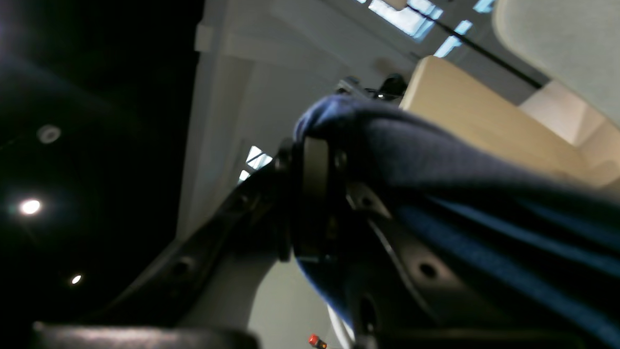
Q1. Camera-to-point at (437, 71) range? Answer in centimeters.
A1. 59 cm

Q2. Of the point at (602, 62) and the point at (446, 286), which is a longer way from the camera?
A2. the point at (602, 62)

Q3. In terms of distance from the camera, by what margin does the point at (504, 134) exceed the point at (589, 83)? Answer in centimeters.
A3. 17 cm

Q4. The point at (311, 183) closer than the point at (474, 120)? Write 1 for yes and 0 for no.
A4. 1

Q5. What distance separates the point at (446, 286) from the point at (602, 62)? Answer in centimeters.
A5. 46 cm

Q6. How distant is the point at (437, 71) from the point at (311, 183)? Answer in centimeters.
A6. 60 cm

Q7. I'm wondering how far the point at (589, 83) is from the point at (504, 134). Answer in centimeters.
A7. 17 cm

